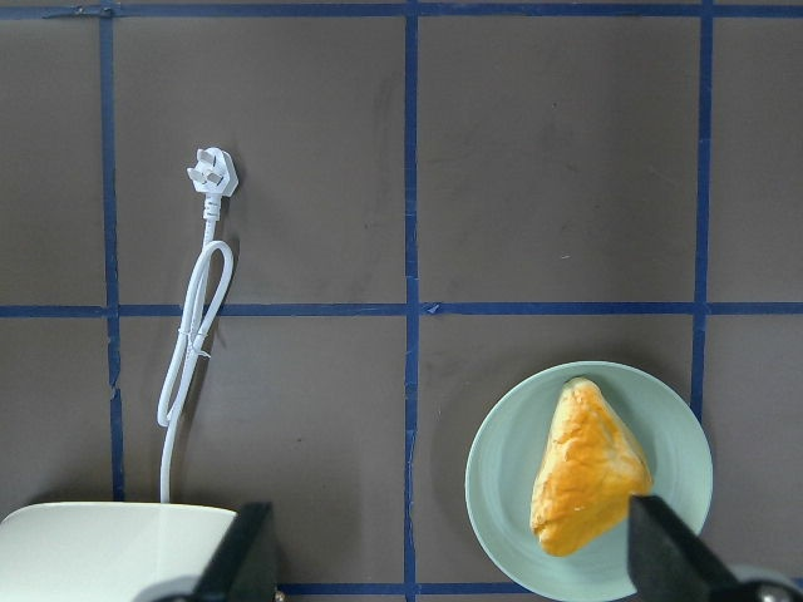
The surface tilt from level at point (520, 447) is 9 degrees.
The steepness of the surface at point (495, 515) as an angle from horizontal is 27 degrees.
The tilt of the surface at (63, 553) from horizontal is 18 degrees.
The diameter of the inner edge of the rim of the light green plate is 18.5 centimeters.
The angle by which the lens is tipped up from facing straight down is 5 degrees.
